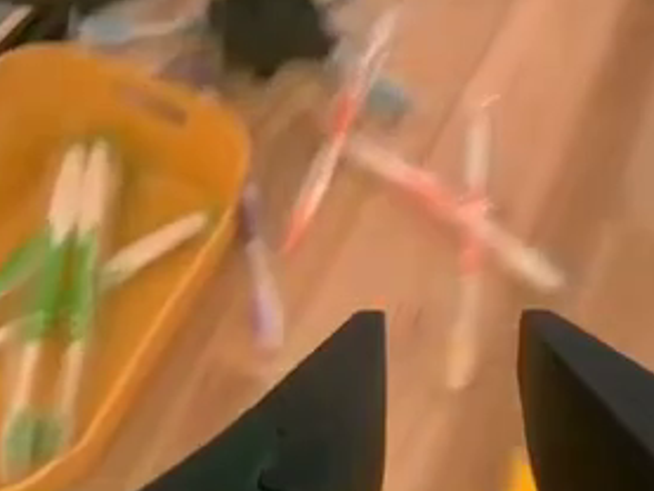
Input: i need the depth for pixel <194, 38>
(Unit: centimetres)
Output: 50.3 cm.
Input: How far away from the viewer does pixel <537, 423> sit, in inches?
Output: 3.7 in.
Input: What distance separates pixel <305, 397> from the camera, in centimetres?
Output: 7.7 cm.
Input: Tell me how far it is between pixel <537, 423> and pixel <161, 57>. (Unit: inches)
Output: 17.6 in.
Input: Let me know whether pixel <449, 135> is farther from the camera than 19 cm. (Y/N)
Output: Y.
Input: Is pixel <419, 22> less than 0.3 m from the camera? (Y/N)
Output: N.
